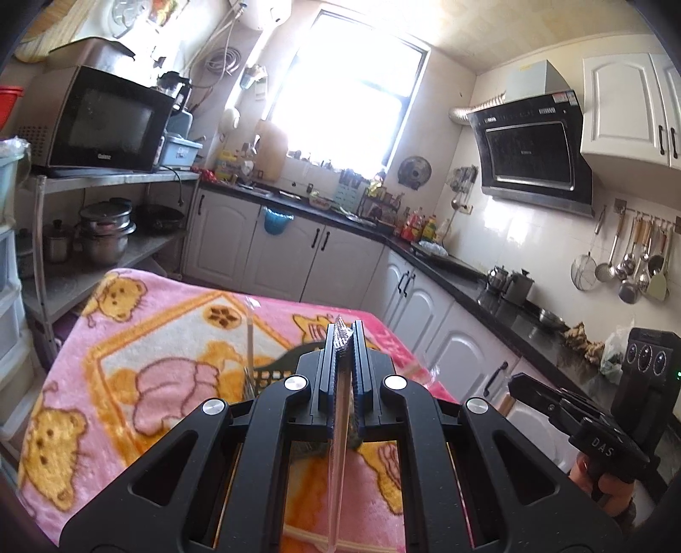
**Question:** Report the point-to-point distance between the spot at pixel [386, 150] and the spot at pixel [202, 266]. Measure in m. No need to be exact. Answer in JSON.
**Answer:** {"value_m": 1.8}

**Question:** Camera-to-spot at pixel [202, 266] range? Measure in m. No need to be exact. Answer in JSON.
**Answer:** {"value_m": 1.6}

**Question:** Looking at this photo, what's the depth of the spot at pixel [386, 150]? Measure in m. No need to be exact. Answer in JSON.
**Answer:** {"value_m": 2.1}

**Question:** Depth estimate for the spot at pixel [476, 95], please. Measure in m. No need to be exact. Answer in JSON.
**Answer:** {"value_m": 1.9}

